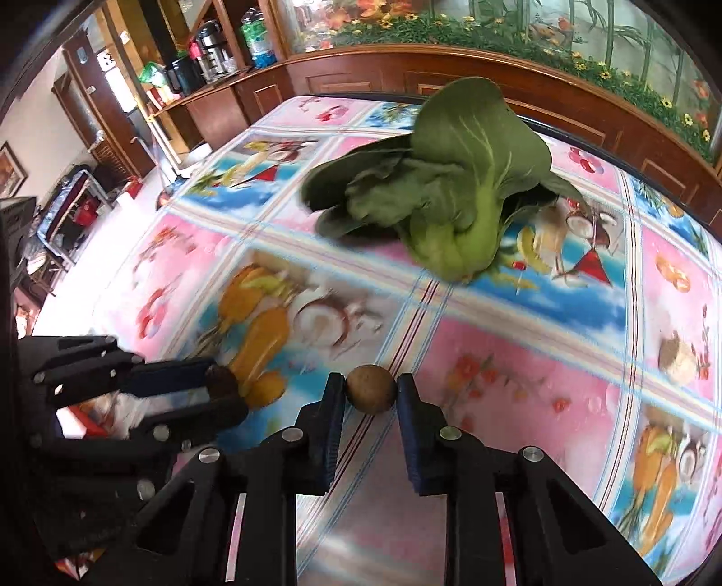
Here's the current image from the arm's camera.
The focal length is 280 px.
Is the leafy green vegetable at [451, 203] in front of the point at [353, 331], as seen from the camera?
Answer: Yes.
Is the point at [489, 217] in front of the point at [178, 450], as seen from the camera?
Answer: No.
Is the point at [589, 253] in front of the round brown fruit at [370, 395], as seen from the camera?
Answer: No.
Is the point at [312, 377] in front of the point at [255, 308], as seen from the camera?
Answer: Yes.
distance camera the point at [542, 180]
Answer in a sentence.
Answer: It's roughly 11.9 cm from the lens.
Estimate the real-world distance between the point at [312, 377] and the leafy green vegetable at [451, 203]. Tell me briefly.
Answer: Around 10.8 cm, point to point.
